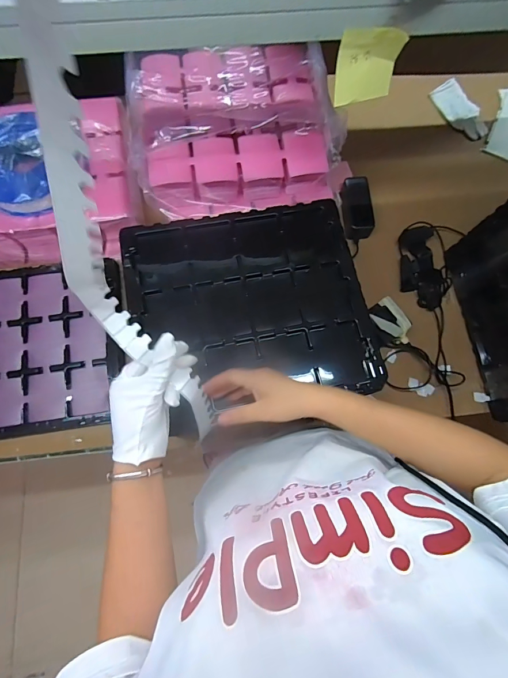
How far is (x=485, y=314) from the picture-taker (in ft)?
2.215

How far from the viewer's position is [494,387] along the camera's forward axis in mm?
665

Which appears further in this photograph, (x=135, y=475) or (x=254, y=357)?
(x=254, y=357)

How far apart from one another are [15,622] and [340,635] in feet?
5.058

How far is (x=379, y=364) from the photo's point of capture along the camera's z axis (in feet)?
1.707

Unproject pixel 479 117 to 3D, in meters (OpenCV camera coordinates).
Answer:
(0.565, -0.553, 0.858)

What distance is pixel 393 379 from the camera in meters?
0.710

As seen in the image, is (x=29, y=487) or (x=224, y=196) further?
(x=29, y=487)

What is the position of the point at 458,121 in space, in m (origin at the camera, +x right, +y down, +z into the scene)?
(0.496, -0.527, 0.832)

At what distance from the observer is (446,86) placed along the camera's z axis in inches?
33.54

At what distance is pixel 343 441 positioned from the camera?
1.458ft

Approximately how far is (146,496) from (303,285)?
379 mm

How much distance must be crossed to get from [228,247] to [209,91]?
294 millimetres

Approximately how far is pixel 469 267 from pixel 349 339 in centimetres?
35.3

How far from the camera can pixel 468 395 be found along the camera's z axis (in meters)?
0.687

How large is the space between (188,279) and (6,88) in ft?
2.491

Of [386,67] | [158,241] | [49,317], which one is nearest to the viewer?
[386,67]

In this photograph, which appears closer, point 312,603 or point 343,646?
point 343,646

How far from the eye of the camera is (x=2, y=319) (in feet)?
2.243

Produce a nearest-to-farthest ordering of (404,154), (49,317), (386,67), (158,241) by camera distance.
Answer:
(386,67), (158,241), (49,317), (404,154)

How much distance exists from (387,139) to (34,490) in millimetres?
1677

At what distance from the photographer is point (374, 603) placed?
0.208 m

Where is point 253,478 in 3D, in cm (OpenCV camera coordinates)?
(0.0, 16.0, 39.2)
